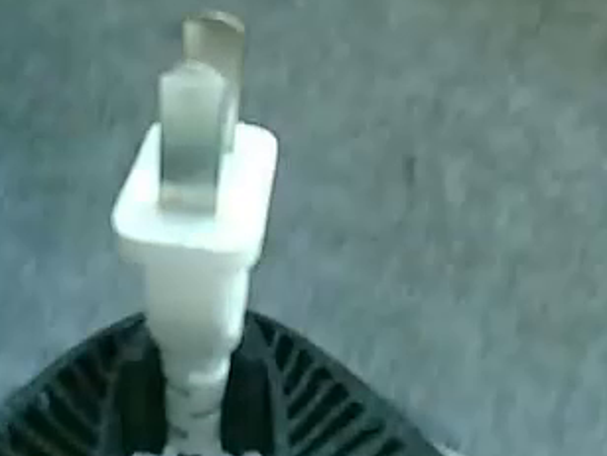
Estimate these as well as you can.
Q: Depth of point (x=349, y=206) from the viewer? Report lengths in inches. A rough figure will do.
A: 11 inches
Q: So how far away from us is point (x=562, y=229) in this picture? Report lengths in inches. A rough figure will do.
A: 12 inches
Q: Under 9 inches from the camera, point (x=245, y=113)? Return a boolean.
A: false
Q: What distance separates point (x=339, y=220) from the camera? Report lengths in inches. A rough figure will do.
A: 11 inches
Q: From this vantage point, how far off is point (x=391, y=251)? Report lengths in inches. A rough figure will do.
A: 11 inches
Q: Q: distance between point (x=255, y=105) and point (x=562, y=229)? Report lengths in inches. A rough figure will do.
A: 4 inches
